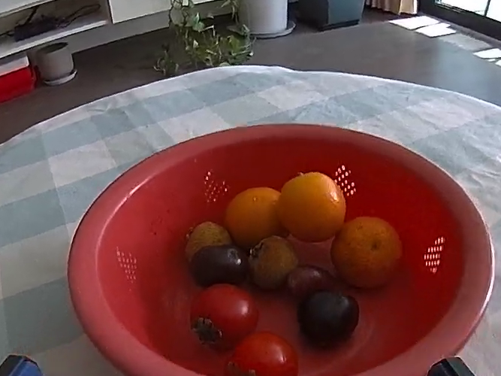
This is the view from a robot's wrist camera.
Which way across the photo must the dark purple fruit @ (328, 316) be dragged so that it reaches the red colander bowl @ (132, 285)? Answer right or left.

Left.

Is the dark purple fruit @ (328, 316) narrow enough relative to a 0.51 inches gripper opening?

No.

